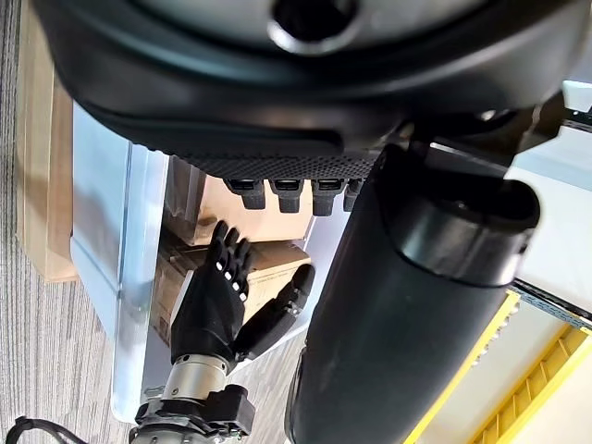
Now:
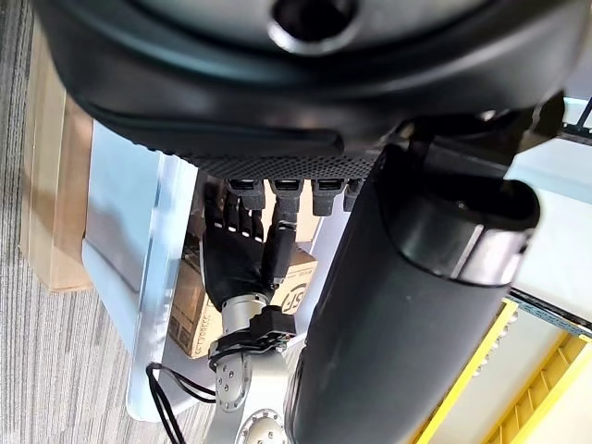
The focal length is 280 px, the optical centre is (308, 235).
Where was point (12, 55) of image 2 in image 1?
[2, 41]
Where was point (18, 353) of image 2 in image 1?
[19, 340]
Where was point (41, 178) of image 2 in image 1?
[33, 166]
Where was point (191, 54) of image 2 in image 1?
on the gripper
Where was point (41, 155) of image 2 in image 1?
[32, 144]
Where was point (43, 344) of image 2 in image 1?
[45, 331]
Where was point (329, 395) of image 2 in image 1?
on the gripper
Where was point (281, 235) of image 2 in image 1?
moved
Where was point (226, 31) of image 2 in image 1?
on the gripper
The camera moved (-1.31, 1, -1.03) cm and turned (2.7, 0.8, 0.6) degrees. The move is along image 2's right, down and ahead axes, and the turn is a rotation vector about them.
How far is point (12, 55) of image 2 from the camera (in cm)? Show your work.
Match in image 1: (2, 41)
Lens distortion: too large to triangulate
Depth ≈ 43.9 cm
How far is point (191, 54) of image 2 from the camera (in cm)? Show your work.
Match in image 1: it moves with the camera, so can't triangulate
Depth ≈ 3.9 cm
